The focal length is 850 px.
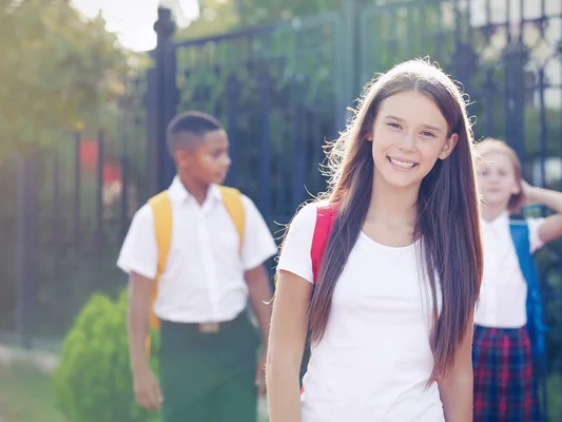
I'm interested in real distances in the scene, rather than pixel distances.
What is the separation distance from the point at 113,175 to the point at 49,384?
2.56 meters

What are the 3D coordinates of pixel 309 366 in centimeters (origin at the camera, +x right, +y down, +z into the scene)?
(7, 39, 210)

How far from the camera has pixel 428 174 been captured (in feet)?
7.35

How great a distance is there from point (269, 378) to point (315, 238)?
35 cm

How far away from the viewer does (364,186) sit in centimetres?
216

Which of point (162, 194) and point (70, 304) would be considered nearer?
point (162, 194)

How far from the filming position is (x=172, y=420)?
3.68 m

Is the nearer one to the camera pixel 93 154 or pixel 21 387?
pixel 21 387

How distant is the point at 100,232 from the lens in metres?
7.36

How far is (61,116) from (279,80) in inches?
74.6

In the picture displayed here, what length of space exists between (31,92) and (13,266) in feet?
10.8

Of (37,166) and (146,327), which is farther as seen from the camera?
(37,166)

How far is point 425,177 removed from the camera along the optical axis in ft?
7.37

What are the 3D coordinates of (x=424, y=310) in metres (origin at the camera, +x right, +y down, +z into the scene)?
(0.34, 0.24, 2.03)

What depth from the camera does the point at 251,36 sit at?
577 centimetres

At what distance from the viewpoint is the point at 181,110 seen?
20.6 ft

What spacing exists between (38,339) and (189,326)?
5340 millimetres

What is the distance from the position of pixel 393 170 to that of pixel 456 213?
8.9 inches

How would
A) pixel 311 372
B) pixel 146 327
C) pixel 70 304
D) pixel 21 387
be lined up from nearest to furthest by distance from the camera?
pixel 311 372 < pixel 146 327 < pixel 21 387 < pixel 70 304

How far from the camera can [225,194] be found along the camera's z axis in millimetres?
3933

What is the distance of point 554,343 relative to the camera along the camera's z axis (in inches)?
236

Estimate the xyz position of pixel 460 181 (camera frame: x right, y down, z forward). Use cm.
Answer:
(46, -7, 219)

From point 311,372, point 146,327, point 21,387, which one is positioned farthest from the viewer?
point 21,387
